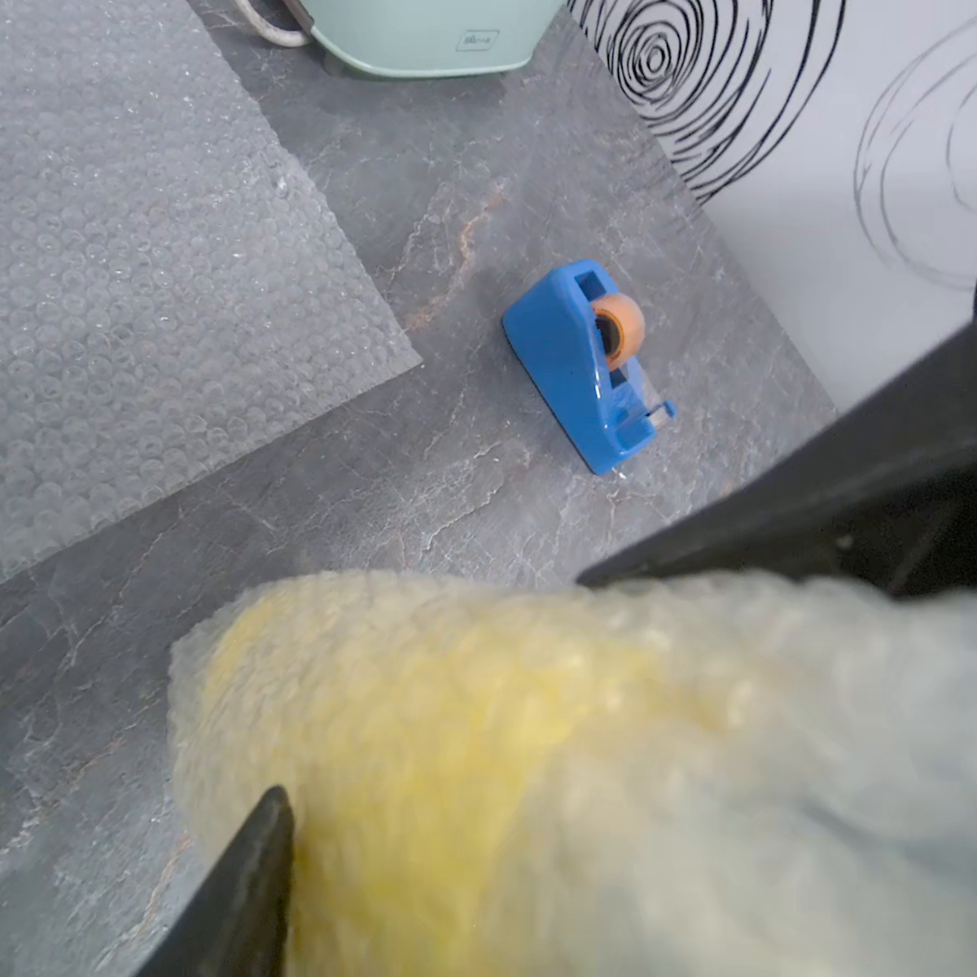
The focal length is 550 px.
**Spin the picture half a turn in its own plane. Which side of the toaster is the blue tape dispenser on then, left or right?**
left

**After a 90-degree clockwise rotation of the image, is the toaster positioned below or above the blue tape dispenser?**
above

